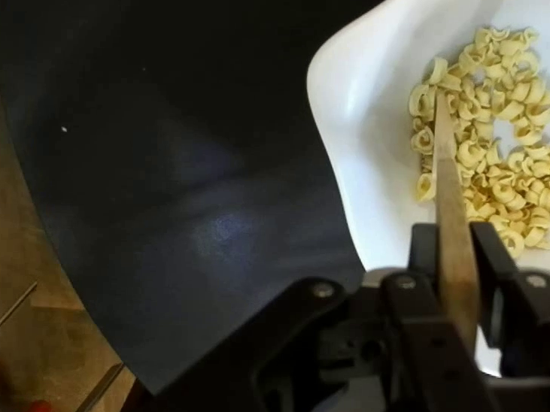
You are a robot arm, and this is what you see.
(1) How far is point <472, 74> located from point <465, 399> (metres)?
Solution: 0.367 m
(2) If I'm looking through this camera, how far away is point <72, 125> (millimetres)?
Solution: 464 mm
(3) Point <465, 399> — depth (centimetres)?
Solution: 7.9 cm
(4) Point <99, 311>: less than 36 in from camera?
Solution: yes
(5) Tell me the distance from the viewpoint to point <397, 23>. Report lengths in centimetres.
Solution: 26.4 cm
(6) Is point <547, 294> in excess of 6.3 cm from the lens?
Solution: yes
